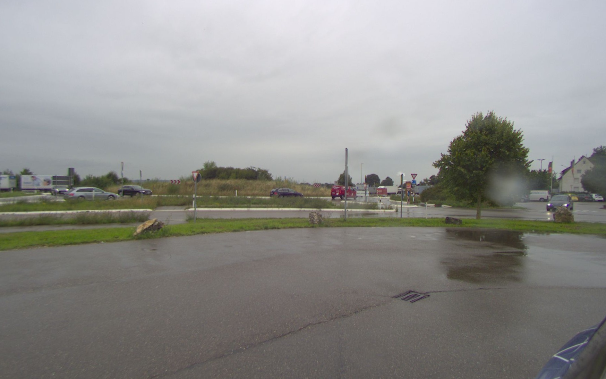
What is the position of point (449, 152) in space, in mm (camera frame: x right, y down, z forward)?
(7897, -1925, 19007)

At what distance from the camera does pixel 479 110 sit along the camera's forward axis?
18999mm

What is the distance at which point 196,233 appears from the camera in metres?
9.75

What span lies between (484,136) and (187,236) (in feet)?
50.3

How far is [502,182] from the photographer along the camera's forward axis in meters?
18.4

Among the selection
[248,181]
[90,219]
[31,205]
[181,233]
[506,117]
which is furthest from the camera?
[248,181]

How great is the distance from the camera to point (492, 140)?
17720mm

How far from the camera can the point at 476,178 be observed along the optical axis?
19611 mm

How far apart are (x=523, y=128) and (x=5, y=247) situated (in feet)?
66.0

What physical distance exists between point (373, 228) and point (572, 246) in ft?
16.7

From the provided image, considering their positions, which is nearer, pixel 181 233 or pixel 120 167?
pixel 181 233

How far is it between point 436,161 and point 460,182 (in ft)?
6.22

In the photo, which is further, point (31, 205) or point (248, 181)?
point (248, 181)

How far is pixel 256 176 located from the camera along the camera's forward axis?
67.0 m

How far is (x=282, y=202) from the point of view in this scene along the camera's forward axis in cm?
3146

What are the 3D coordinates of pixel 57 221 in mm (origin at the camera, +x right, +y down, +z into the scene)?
(-13667, 1725, 18564)

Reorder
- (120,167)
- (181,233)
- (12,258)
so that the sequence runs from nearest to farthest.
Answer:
1. (12,258)
2. (181,233)
3. (120,167)

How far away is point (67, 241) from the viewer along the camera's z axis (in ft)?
25.7

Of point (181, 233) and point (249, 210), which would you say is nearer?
point (181, 233)

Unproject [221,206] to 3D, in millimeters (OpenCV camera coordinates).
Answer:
(-7157, 1416, 29786)

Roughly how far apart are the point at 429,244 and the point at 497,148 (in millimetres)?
11821

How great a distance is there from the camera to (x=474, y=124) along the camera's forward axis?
18784 mm

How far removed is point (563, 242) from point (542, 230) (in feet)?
13.1
